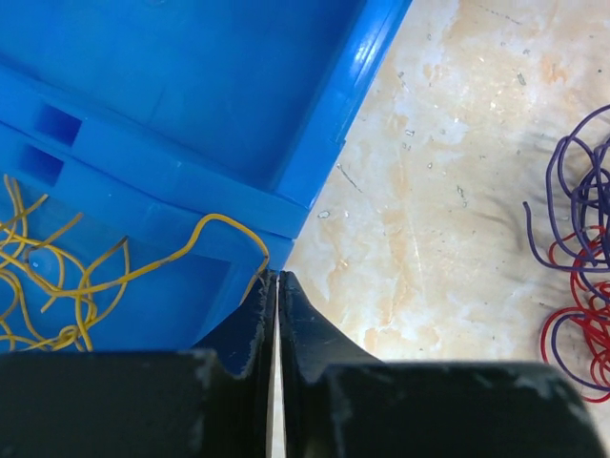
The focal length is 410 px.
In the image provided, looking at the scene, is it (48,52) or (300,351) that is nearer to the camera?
(300,351)

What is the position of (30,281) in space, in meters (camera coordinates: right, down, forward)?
(-0.143, 0.028, 0.204)

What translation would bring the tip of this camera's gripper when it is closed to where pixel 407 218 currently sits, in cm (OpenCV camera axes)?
(6.1, -2.5, 6.1)

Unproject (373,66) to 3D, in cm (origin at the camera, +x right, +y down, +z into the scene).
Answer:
(2.5, -6.1, 15.5)

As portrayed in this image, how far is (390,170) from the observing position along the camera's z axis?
8.19 inches

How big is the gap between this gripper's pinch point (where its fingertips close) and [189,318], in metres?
0.081

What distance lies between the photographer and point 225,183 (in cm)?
10.9

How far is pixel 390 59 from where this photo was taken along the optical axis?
0.203m

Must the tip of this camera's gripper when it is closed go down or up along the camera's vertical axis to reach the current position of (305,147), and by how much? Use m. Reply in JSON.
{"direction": "up", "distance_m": 0.050}

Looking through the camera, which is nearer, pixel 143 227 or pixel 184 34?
pixel 143 227

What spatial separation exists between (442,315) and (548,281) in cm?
5.5

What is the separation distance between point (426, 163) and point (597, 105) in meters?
0.086

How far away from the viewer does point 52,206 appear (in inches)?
7.91

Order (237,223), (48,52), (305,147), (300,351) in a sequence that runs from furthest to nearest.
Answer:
(48,52)
(305,147)
(237,223)
(300,351)

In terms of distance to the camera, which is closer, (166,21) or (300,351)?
(300,351)

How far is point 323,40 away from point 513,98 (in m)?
0.097

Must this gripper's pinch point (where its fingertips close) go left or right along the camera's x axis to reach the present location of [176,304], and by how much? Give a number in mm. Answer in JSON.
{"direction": "left", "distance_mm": 56}

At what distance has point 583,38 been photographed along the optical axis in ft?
0.672

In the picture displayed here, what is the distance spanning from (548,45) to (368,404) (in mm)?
229

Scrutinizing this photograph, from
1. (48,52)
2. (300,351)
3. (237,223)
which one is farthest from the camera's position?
(48,52)

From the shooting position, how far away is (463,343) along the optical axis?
216 mm

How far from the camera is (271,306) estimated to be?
0.357ft

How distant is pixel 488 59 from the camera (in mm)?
205

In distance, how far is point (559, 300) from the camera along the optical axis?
0.708 feet

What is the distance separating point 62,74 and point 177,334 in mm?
143

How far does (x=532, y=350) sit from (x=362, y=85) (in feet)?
0.532

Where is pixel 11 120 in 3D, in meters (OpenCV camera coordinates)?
(-0.071, -0.026, 0.094)
